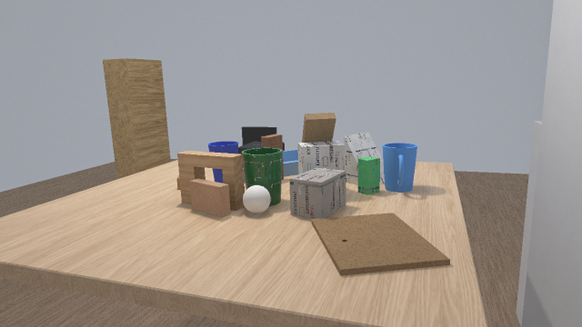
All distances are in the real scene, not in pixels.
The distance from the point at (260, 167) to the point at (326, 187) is 6 inches.
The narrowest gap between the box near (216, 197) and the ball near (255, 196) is 1 inch.
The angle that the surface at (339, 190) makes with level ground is 90°.
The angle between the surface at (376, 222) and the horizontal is 0°.
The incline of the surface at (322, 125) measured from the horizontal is 54°.
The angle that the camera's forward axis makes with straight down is 78°.
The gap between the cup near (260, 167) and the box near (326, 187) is 2 inches.
